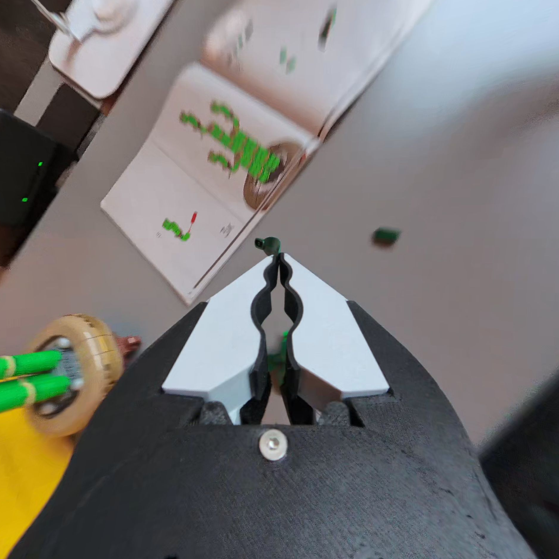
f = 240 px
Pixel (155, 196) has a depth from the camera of 26 cm.
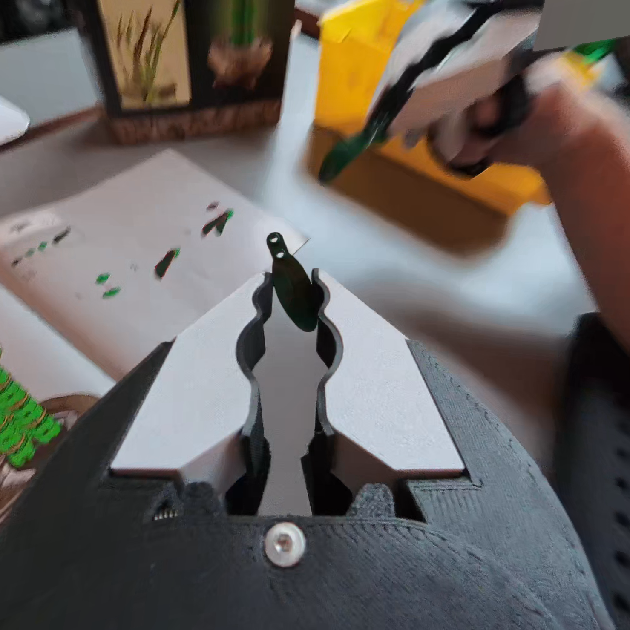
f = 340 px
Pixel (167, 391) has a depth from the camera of 8 cm.
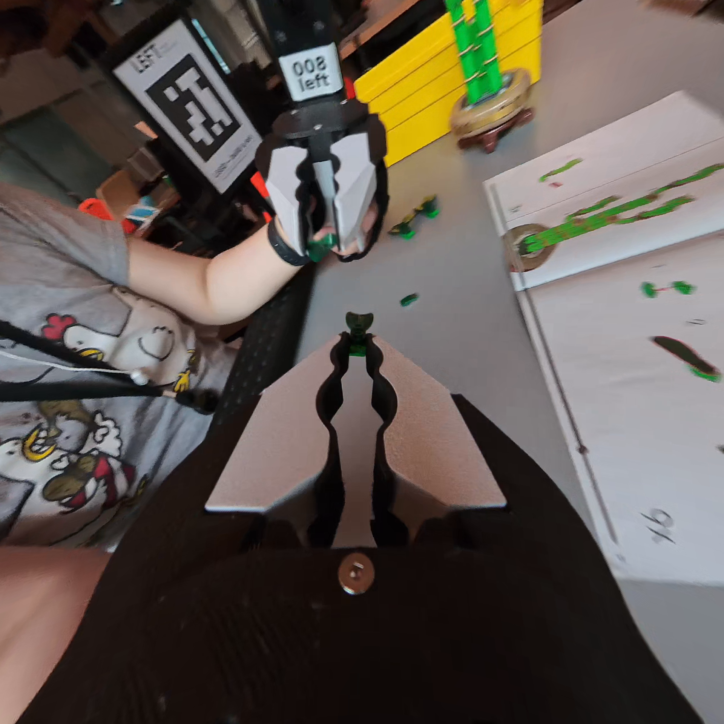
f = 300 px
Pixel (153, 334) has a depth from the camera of 38 cm.
